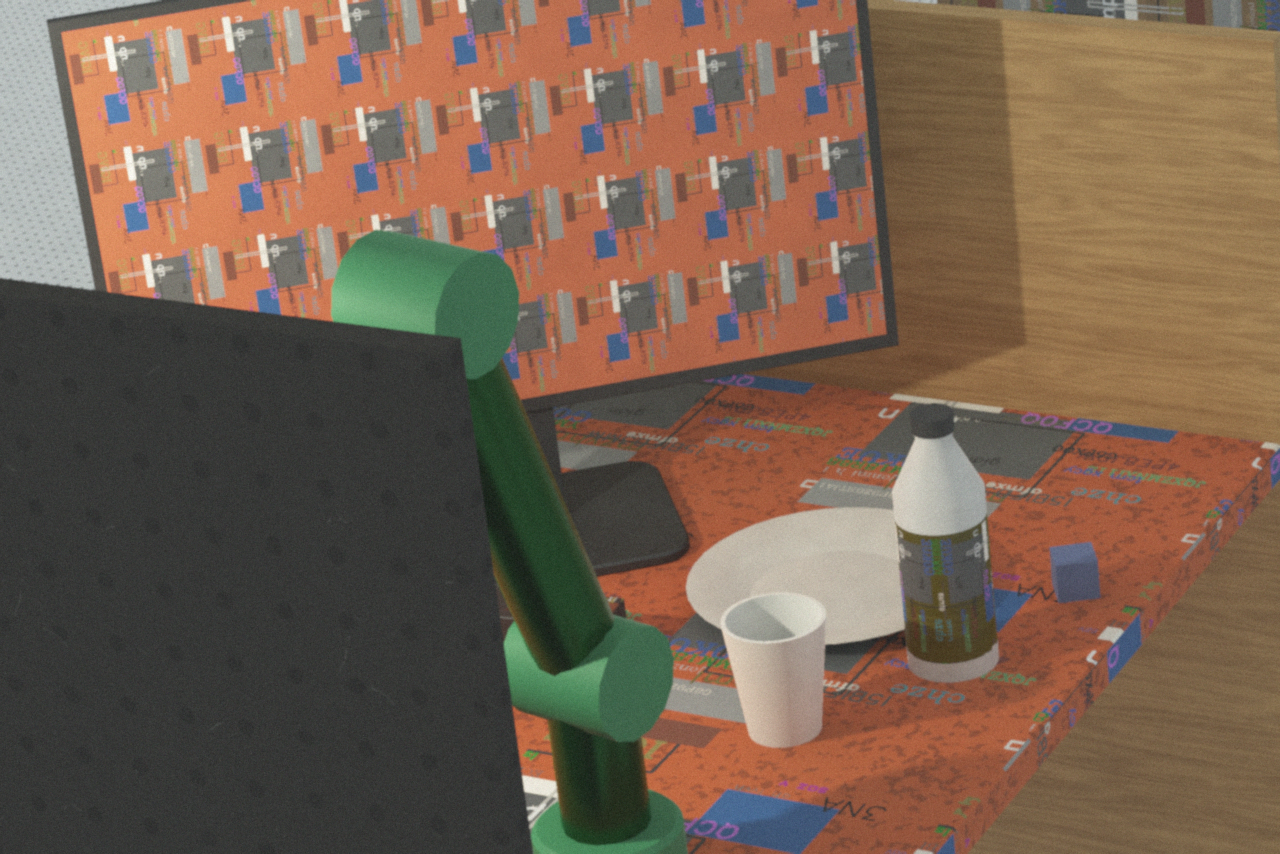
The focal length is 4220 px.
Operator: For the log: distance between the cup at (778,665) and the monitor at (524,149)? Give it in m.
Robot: 0.47
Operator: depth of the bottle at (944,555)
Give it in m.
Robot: 2.92
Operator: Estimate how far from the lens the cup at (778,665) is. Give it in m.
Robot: 2.87
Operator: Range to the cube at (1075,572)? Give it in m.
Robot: 3.04
